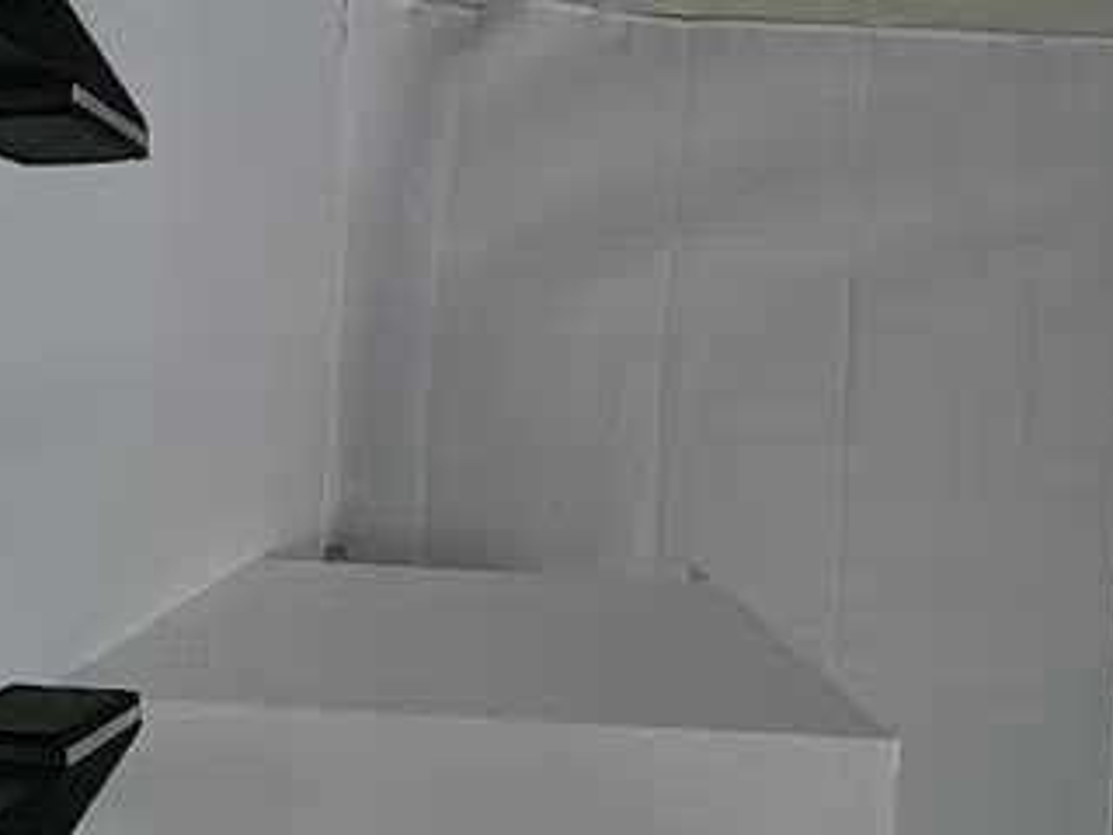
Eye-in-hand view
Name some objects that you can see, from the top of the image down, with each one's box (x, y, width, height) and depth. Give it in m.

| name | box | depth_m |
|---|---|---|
| white cardboard panel | [428, 7, 261, 564] | 0.921 |
| white cardboard panel | [657, 24, 216, 644] | 0.920 |
| white box | [77, 560, 824, 275] | 0.364 |
| white cardboard panel | [80, 703, 817, 132] | 0.350 |

